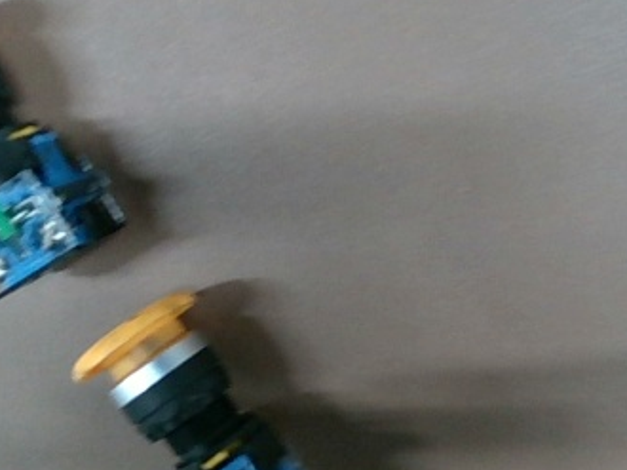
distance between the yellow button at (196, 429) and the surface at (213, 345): 35 millimeters
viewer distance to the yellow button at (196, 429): 194 millimeters
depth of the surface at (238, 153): 210 millimeters
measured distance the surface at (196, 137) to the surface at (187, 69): 19 millimeters
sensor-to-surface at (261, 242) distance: 214 millimeters
